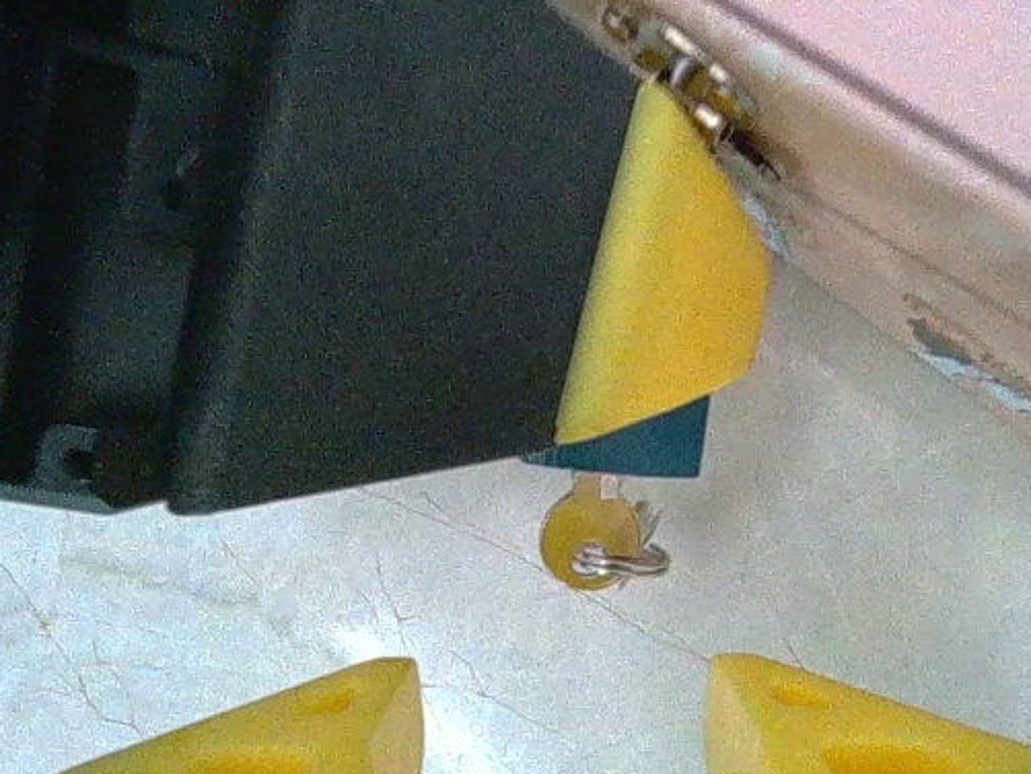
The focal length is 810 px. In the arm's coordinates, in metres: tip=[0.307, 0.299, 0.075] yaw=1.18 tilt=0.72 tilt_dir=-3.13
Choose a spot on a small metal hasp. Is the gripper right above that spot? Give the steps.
Small metal hasp: at (692, 83)
Going straight down, the gripper lands at: (673, 639)
Gap right in the picture ≈ 0.020 m
Gap up in the picture ≈ 0.071 m
Picture right, in the arm's axes = (cos(yaw), sin(yaw)) = (cos(1.18), sin(1.18)) = (0.381, 0.925)
Picture up, in the arm's axes = (-sin(yaw), cos(yaw)) = (-0.925, 0.381)
Move = gap right × picture right + gap up × picture up = 0.020 × (0.381, 0.925) + 0.071 × (-0.925, 0.381) = (-0.058, 0.046) m
Target = tip + move = (0.307, 0.299) + (-0.058, 0.046) = (0.249, 0.345) m
Distance to move = √((-0.058)² + 0.046²) = 0.074 m
Lined up (within 0.02 m)? 0.074 ≥ 0.02, so no
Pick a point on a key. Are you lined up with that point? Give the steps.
Key: at (585, 532)
Going straight down, the gripper lands at: (673, 639)
Gap right in the picture ≈ 0.000 m
Gap up in the picture ≈ 0.019 m
Picture right, in the arm's axes = (cos(yaw), sin(yaw)) = (cos(1.18), sin(1.18)) = (0.381, 0.925)
Picture up, in the arm's axes = (-sin(yaw), cos(yaw)) = (-0.925, 0.381)
Move = gap right × picture right + gap up × picture up = 0.000 × (0.381, 0.925) + 0.019 × (-0.925, 0.381) = (-0.018, 0.007) m
Target = tip + move = (0.307, 0.299) + (-0.018, 0.007) = (0.289, 0.306) m
Distance to move = √((-0.018)² + 0.007²) = 0.019 m
Lined up (within 0.02 m)? 0.019 < 0.02, so yes
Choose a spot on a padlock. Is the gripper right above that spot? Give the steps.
Padlock: at (636, 445)
Going straight down, the gripper lands at: (673, 639)
Gap right in the picture ≈ 0.008 m (as if seen from straight overhead; perspective puts the point's pixel left of the landing spot)
Gap up in the picture ≈ 0.030 m
Picture right, in the arm's axes = (cos(yaw), sin(yaw)) = (cos(1.18), sin(1.18)) = (0.381, 0.925)
Picture up, in the arm's axes = (-sin(yaw), cos(yaw)) = (-0.925, 0.381)
Move = gap right × picture right + gap up × picture up = 0.008 × (0.381, 0.925) + 0.030 × (-0.925, 0.381) = (-0.025, 0.019) m
Target = tip + move = (0.307, 0.299) + (-0.025, 0.019) = (0.282, 0.318) m
Distance to move = √((-0.025)² + 0.019²) = 0.031 m
Lined up (within 0.02 m)? 0.031 ≥ 0.02, so no
